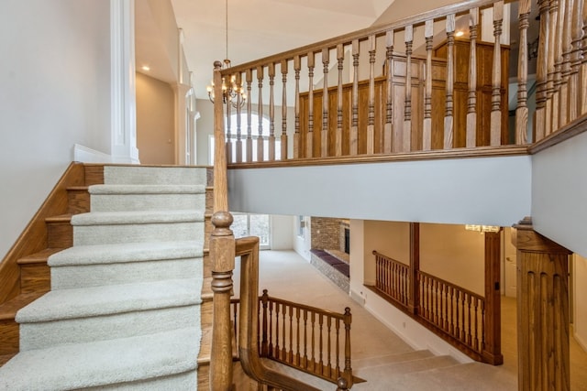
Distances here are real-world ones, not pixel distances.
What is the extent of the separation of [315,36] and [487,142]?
4.38m

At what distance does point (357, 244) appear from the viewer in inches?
239

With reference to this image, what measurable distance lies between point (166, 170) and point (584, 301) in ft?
18.7

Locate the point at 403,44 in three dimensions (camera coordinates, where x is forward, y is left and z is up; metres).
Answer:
(4.56, -1.72, 2.37)

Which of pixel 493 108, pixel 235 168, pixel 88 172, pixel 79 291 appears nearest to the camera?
pixel 79 291

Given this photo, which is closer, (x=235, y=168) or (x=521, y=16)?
(x=521, y=16)

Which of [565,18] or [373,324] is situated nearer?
[565,18]

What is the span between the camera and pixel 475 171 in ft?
5.54

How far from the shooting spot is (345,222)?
30.5 feet

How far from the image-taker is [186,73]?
22.3 ft

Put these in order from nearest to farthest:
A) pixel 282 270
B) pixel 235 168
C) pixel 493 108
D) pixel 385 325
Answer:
pixel 493 108 → pixel 235 168 → pixel 385 325 → pixel 282 270

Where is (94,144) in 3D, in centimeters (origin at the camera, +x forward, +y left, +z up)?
(239, 164, 42)

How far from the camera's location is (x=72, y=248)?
1.63 metres

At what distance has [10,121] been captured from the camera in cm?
140

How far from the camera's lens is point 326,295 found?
673 centimetres

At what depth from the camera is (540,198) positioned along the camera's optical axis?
55.2 inches

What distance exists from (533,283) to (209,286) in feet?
5.34

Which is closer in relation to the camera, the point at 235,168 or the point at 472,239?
the point at 235,168

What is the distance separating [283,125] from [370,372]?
3.06 meters

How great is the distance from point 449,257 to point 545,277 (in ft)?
15.3

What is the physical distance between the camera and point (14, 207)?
142cm

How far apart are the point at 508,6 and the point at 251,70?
2868 millimetres

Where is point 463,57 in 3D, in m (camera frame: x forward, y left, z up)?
(2.90, -1.70, 1.38)
